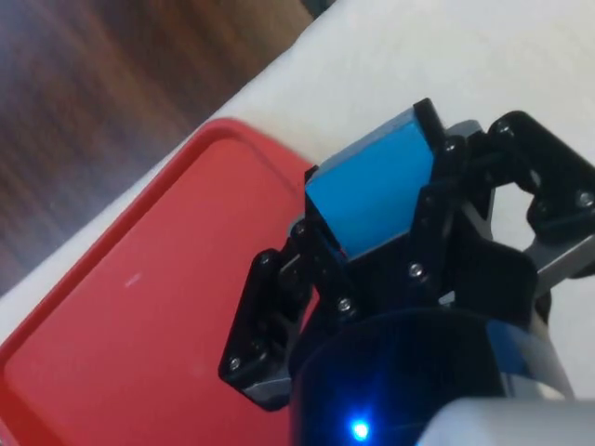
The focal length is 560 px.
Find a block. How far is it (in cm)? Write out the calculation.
Pixel: (372, 190)
Endpoints: (325, 222), (433, 154)
Span in the image = sqrt((433 - 325)^2 + (222 - 154)^2) = 128 px
True span: about 4.4 cm
Distance from the camera = focal length * true span / span in the image = 560 * 4.4 / 128 = 19.2 cm
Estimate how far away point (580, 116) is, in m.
0.330
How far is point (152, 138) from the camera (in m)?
0.439
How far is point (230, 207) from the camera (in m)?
0.399
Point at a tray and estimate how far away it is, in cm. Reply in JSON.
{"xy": [159, 325], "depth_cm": 44.1}
